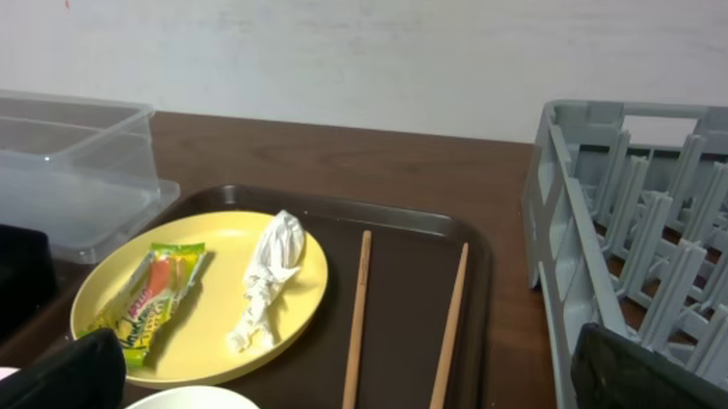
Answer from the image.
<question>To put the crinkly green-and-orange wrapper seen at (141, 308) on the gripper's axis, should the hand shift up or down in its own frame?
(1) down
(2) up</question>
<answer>1</answer>
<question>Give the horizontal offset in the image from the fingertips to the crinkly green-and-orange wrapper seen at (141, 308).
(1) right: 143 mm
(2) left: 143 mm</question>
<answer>2</answer>
